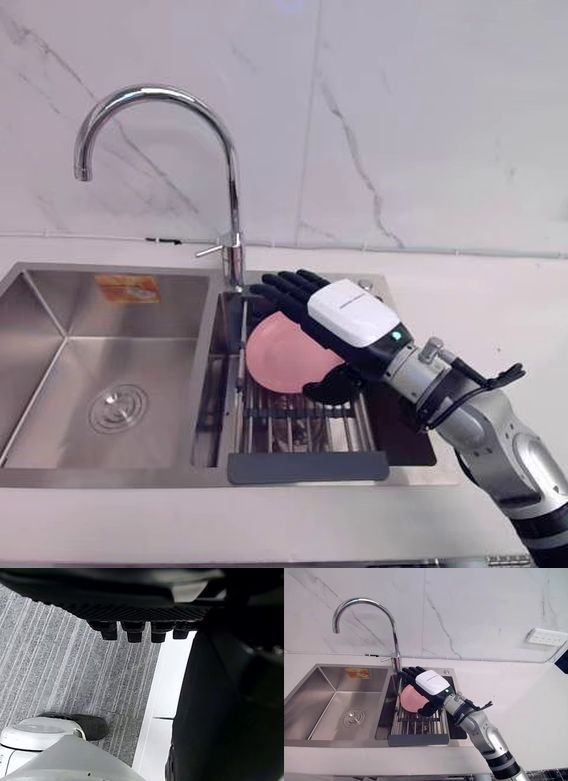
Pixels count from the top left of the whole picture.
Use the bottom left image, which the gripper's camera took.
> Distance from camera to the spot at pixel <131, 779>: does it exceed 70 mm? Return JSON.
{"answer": true}
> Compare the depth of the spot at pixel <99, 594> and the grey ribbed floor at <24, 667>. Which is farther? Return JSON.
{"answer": "grey ribbed floor at <24, 667>"}
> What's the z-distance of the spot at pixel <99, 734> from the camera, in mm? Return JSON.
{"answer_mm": 560}
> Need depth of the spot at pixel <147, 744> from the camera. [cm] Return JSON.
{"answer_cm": 49.9}
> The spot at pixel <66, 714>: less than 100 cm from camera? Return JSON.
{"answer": true}
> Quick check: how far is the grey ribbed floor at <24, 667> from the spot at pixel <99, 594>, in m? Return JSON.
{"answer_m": 0.601}
